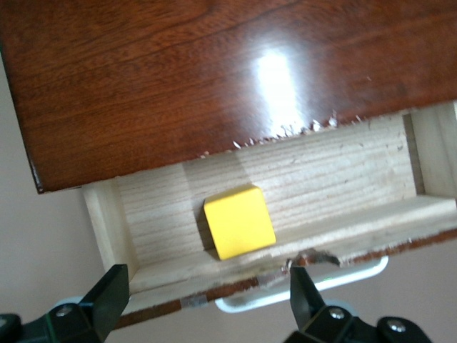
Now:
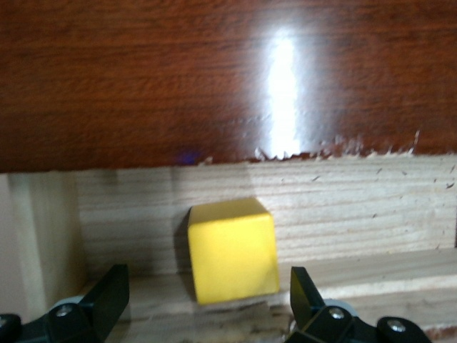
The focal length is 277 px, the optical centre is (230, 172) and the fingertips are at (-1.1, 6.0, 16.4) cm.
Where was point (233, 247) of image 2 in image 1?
[237, 215]
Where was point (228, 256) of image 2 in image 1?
[234, 222]
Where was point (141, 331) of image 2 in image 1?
[185, 285]
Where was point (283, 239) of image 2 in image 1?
[278, 211]
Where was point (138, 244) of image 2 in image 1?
[172, 232]
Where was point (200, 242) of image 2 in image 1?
[213, 215]
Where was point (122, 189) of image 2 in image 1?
[154, 193]
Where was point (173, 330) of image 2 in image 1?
[206, 280]
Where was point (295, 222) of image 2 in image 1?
[285, 197]
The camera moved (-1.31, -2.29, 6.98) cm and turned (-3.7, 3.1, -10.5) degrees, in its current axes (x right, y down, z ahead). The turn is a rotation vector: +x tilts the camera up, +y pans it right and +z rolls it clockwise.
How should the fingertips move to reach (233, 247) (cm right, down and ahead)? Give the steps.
In image 1: (237, 215)
Lens distortion: small
With the camera's turn undone = (237, 215) rotated by (3.7, -3.1, 10.5) degrees = (216, 196)
Disparity in y = 196 - 247 = -51 px
Pixels from centre = 196 - 172 = 24 px
Depth = (focal length · move down - pixels from centre · move ahead) / disparity = (277 · (-2.29) - 24 · 6.98) / (-51) = (-634.33 - 167.52) / (-51) = -801.85 / (-51) = 15.7 cm
Right of the camera = (x - centre x) · depth / focal length = (233 - 230) · 15.7 / 277 = 0.2 cm
Down from the camera = (y - centre y) · depth / focal length = (247 - 172) · 15.7 / 277 = 4.3 cm
From the fingertips = (right, down, depth) - fingertips = (0.2, 4.3, 15.7) - (-1.1, 6.0, 16.4) = (1.3, -1.7, -0.7) cm
Between the fingers? maybe
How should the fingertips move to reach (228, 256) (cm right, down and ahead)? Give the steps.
In image 1: (234, 222)
Lens distortion: small
With the camera's turn undone = (234, 222) rotated by (3.7, -3.1, 10.5) degrees = (212, 202)
Disparity in y = 202 - 256 = -54 px
Pixels from centre = 202 - 172 = 30 px
Depth = (focal length · move down - pixels from centre · move ahead) / disparity = (277 · (-2.29) - 30 · 6.98) / (-54) = (-634.33 - 209.4) / (-54) = -843.73 / (-54) = 15.6 cm
Right of the camera = (x - centre x) · depth / focal length = (228 - 230) · 15.6 / 277 = -0.1 cm
Down from the camera = (y - centre y) · depth / focal length = (256 - 172) · 15.6 / 277 = 4.7 cm
From the fingertips = (right, down, depth) - fingertips = (-0.1, 4.7, 15.6) - (-1.1, 6.0, 16.4) = (1.0, -1.3, -0.8) cm
Between the fingers? maybe
